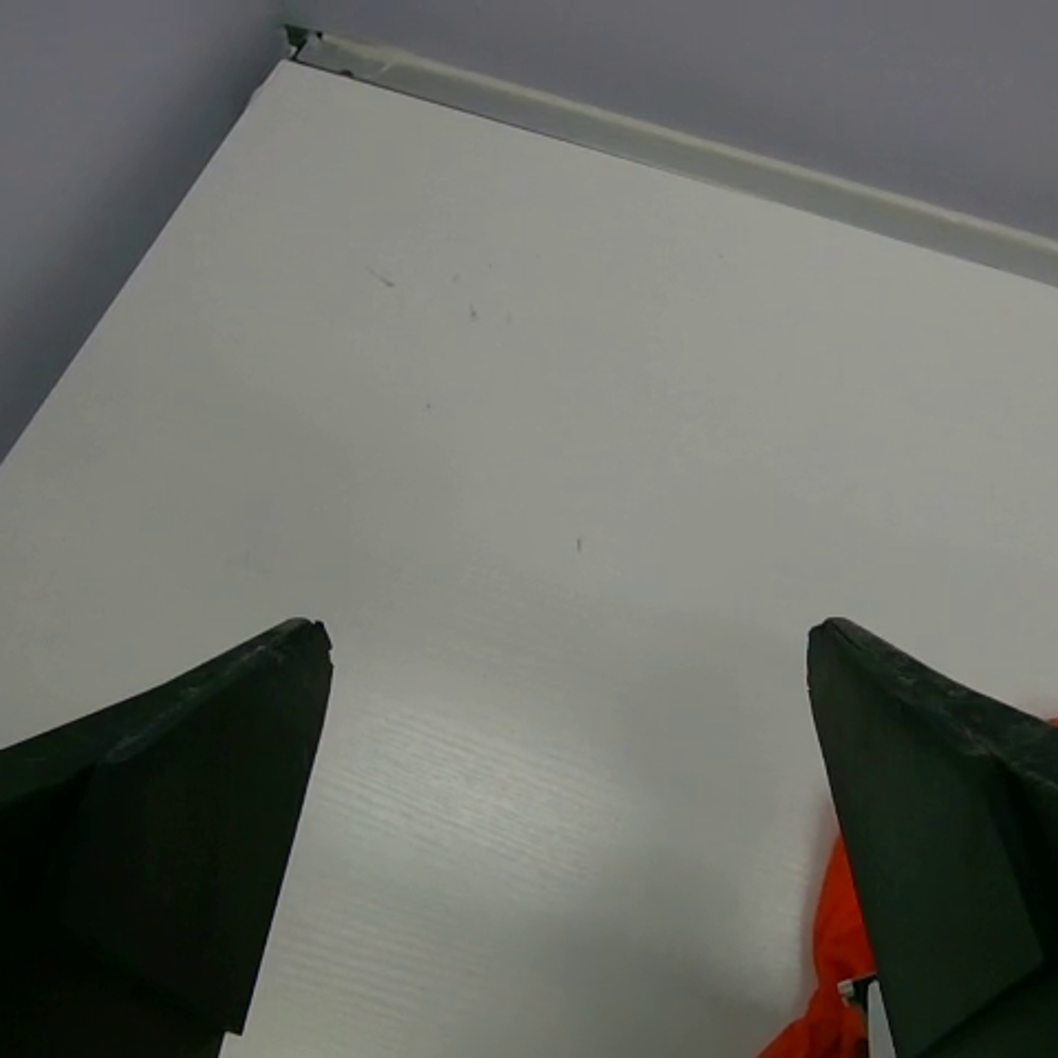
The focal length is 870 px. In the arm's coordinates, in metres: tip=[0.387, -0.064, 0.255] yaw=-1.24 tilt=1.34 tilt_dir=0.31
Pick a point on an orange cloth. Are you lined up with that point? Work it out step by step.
Orange cloth: at (849, 959)
Spot straight below the gripper: (550, 826)
Error right in the image: about 0.119 m
Error up in the image: about -0.053 m
Image right, in the arm's axes = (cos(yaw), sin(yaw)) = (cos(-1.24), sin(-1.24)) = (0.325, -0.946)
Image up, in the arm's axes = (-sin(yaw), cos(yaw)) = (0.946, 0.325)
Move = error right * image right + error up * image up = 0.119 * (0.325, -0.946) + (-0.053) * (0.946, 0.325) = (-0.011, -0.130) m
New position = tip + move = (0.387, -0.064) + (-0.011, -0.130) = (0.376, -0.194) m
Distance to move = sqrt((-0.011)^2 + (-0.130)^2) = 0.130 m
Lined up (within 0.02 m)? 0.130 >= 0.02, so no
